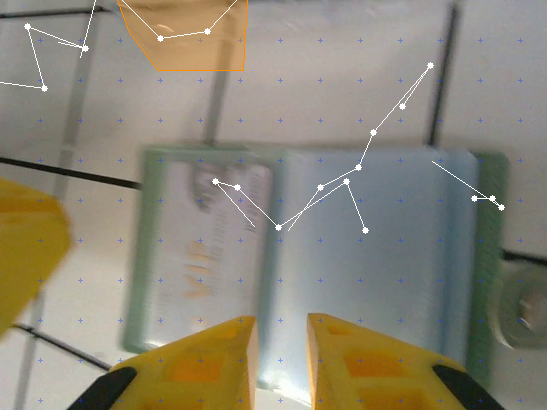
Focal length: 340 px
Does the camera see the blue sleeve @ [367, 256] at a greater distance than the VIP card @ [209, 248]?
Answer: No
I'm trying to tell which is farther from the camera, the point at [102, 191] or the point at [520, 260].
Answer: The point at [102, 191]
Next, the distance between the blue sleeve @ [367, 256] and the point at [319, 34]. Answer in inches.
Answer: 3.9in
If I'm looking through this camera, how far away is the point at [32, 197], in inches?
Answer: 4.6in
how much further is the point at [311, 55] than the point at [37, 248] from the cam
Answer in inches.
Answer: 1.6in
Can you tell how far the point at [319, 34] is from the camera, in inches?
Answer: 5.8in
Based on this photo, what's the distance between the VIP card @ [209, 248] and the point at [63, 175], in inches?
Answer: 4.6in
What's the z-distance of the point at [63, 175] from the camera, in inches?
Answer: 7.9in
